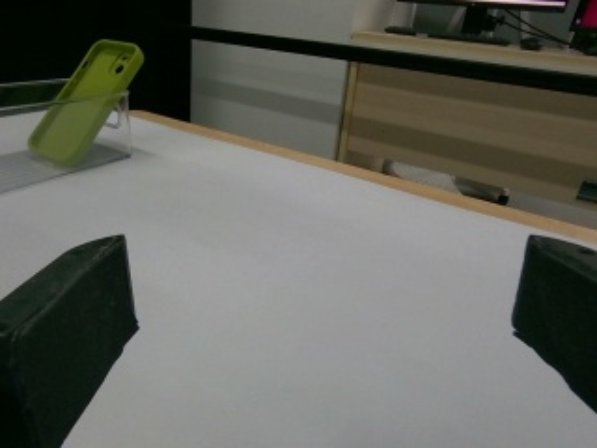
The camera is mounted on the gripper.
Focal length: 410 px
Q: Work out how far the spot at pixel (49, 137) is from the camera's viewpoint. Report lengths in cm. A rough figure will do. Format: JSON
A: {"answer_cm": 37}
Q: Does the spot at pixel (482, 426) or the green case @ (86, 101) sit farther from the camera? Format: JSON
A: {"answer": "green case @ (86, 101)"}
Q: dist the green case @ (86, 101) to the spot at pixel (583, 318)? Report lengths in cm. A rough figure will do. Format: JSON
A: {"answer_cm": 43}
Q: how much behind the spot at pixel (88, 282) is the spot at pixel (558, 172)
Report lengths in cm. A rough figure will do. Format: JSON
A: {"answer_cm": 120}
Q: Find the real distance, not the image one, between the spot at pixel (49, 137) and the spot at pixel (504, 150). Report lengths in cm. A rough figure will do. Format: JSON
A: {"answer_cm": 133}
